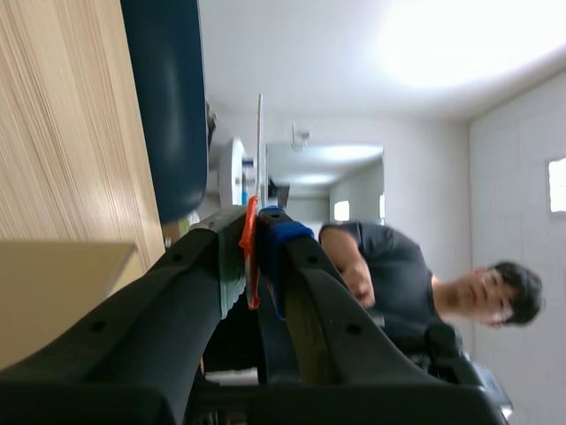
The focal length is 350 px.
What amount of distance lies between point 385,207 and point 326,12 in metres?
1.633

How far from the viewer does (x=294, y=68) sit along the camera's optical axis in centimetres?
200.7

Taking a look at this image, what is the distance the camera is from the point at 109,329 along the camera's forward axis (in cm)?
6.2

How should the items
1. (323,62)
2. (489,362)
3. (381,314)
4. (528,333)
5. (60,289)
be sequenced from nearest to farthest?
(60,289) → (381,314) → (323,62) → (528,333) → (489,362)

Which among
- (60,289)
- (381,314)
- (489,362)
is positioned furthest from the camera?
(489,362)

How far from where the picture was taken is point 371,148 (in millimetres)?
2774

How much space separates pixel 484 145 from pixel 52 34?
2873 mm

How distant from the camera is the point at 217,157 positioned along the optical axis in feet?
8.577

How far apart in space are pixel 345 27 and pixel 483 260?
199.4cm

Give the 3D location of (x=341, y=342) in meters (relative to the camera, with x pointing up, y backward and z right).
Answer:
(-0.024, -0.064, 0.010)

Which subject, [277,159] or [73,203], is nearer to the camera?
[73,203]

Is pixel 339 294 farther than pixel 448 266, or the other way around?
pixel 448 266

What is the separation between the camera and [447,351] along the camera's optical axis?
0.913m

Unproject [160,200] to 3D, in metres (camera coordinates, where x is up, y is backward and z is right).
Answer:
(0.016, -0.572, -0.211)

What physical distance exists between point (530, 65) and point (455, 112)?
746mm

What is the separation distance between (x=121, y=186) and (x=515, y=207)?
2527mm

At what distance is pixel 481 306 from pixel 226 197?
169.8 cm

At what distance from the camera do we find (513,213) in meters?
2.295

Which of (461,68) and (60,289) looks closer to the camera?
(60,289)

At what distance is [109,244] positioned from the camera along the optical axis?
0.611 ft

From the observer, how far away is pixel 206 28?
163.1 cm

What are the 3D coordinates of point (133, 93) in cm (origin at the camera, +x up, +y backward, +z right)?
(15.2, -44.6, -20.1)

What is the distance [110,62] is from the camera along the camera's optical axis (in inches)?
14.93
